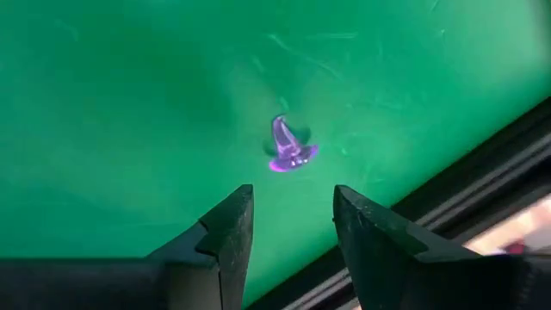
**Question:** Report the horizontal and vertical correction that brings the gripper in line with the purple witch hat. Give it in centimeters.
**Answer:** left 0.0 / up 0.6

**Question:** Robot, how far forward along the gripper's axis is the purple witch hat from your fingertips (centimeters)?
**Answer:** 3.6

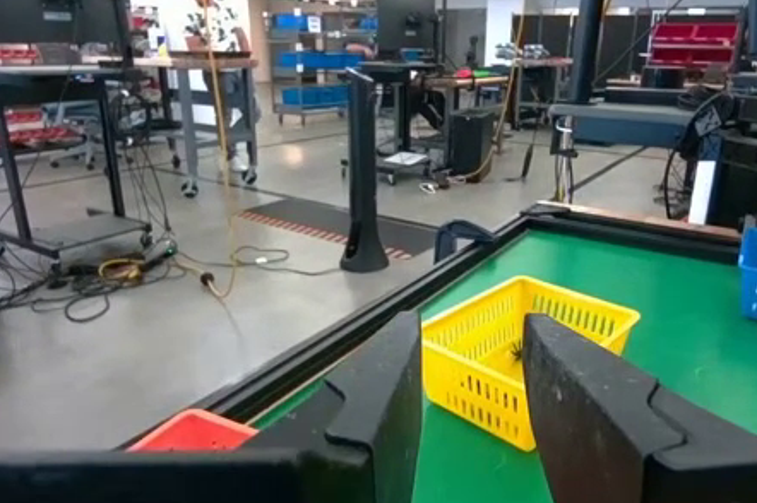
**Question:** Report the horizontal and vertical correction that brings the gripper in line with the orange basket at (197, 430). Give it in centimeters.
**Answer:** left 13.1 / down 14.0

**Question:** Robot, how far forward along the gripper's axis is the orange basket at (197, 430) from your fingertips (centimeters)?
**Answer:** 14.4

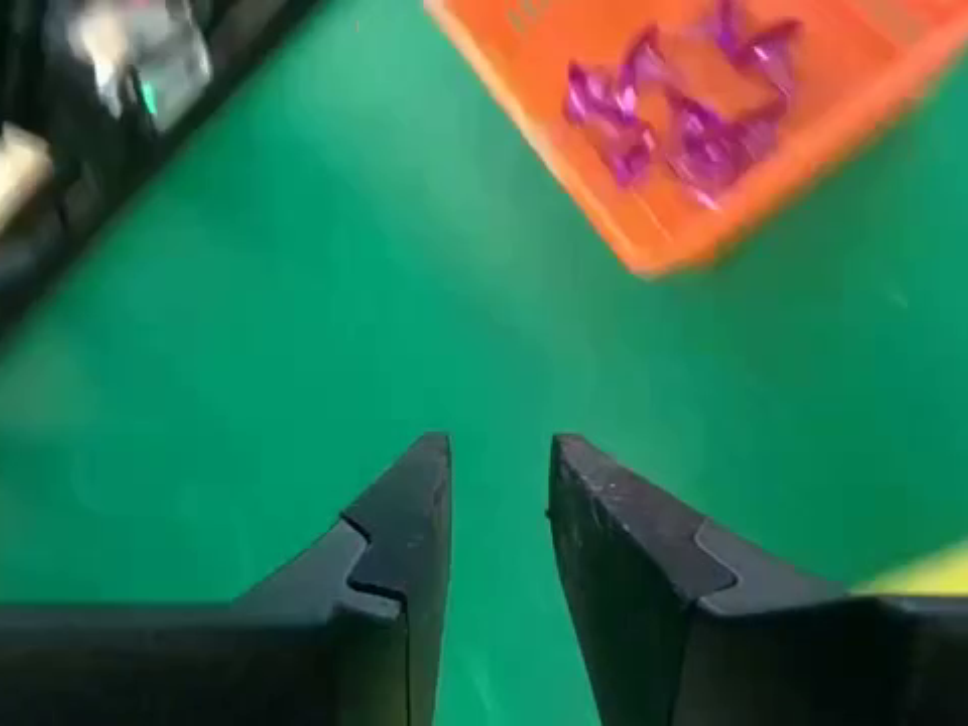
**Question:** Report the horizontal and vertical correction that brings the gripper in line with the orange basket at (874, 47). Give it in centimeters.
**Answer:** right 12.2 / up 7.6

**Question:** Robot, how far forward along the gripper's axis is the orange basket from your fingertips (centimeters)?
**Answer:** 13.2

